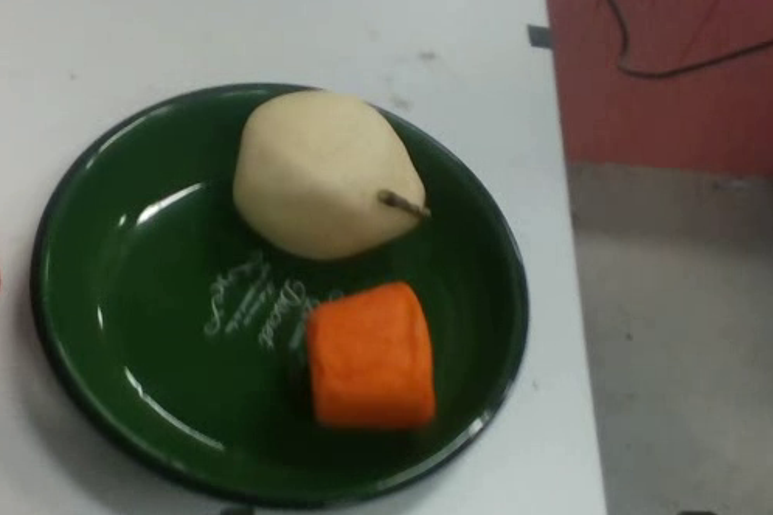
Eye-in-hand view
Which one is physically more compact, the pear at (x=329, y=186) or the carrot chunk at (x=367, y=338)?
Answer:
carrot chunk
The green plate at (x=171, y=312) stays where it is. Does the pear at (x=329, y=186) need to be moved left or right to reach it?
Answer:
left
The carrot chunk at (x=367, y=338) doesn't move. Which way, right or left, does the green plate at (x=171, y=312) need to travel in the image to reach it?
Answer:
right
Picture-wise, is the pear at (x=329, y=186) up or down from the green plate at (x=171, y=312)?
Answer:
up
Using the pear at (x=329, y=186) as the anchor, which vertical direction in the image is the carrot chunk at (x=367, y=338)? Answer up or down.
Answer:
down
